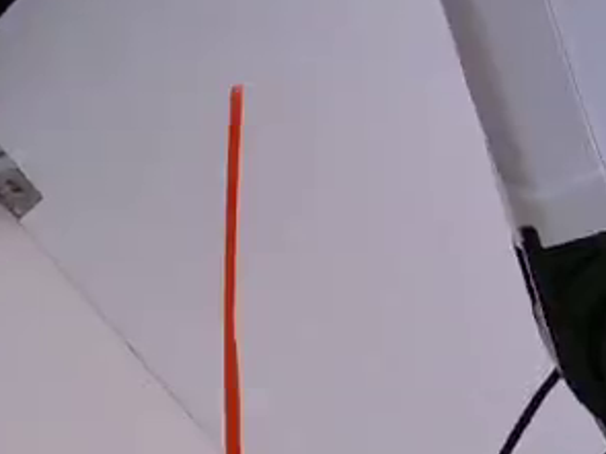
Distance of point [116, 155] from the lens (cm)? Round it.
approx. 83 centimetres

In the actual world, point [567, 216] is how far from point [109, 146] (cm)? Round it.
approx. 65 centimetres

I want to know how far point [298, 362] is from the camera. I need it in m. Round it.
approx. 0.84 metres

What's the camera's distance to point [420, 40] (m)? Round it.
approx. 0.79 metres

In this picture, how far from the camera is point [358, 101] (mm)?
approx. 802 millimetres

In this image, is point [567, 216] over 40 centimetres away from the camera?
no

